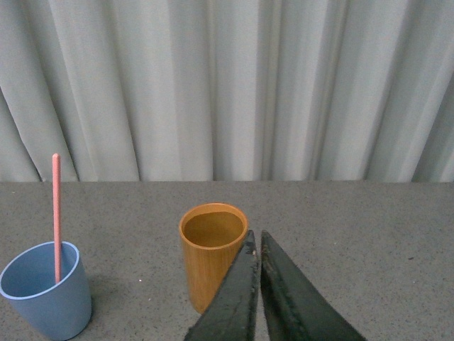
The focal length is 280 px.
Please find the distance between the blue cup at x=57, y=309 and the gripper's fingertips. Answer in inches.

approximately 12.0 in

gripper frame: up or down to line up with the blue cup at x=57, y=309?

down

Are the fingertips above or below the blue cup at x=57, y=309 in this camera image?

above

